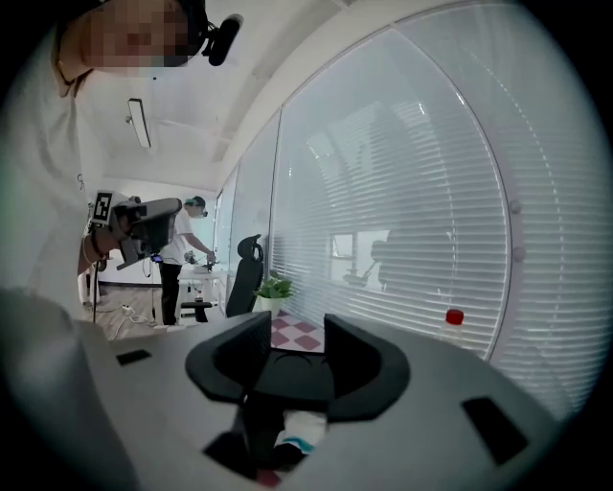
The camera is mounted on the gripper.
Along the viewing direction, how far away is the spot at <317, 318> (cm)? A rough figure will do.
63
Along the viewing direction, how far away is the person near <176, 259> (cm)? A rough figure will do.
120
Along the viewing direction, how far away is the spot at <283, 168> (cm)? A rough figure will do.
93
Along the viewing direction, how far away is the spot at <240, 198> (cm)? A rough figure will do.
161
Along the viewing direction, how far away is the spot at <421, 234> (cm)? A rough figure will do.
35
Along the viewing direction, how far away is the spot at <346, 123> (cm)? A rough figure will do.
54
